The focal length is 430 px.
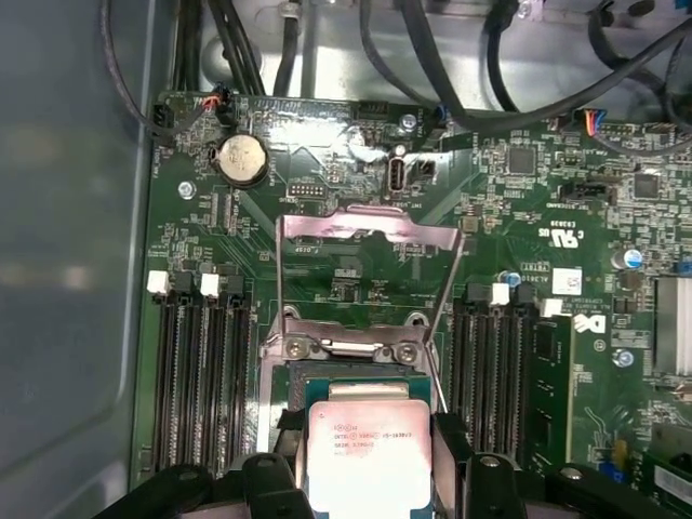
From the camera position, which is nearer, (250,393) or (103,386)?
(103,386)

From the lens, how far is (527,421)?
183mm

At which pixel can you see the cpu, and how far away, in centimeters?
(368, 446), 14.5 centimeters

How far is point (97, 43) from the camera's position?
0.484 feet

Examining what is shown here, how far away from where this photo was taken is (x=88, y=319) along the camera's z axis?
0.494 feet

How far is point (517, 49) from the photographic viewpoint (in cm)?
21.0

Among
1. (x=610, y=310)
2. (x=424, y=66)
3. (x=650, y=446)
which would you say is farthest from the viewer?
(x=610, y=310)

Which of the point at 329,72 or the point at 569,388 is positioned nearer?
the point at 569,388

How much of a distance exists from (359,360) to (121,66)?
0.151 meters

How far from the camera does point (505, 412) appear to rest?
0.185 m

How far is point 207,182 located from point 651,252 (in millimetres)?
204

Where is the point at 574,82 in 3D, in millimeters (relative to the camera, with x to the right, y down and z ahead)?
(114, -91, 211)

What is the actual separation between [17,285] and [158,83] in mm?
116

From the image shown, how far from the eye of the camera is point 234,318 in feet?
0.604

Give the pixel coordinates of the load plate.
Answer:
[362,227]

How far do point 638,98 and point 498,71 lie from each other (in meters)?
0.075

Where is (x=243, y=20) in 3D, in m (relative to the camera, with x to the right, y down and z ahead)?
(-0.051, -0.121, 0.210)

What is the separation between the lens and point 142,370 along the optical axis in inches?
7.18

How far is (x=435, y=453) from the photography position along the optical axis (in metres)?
0.139
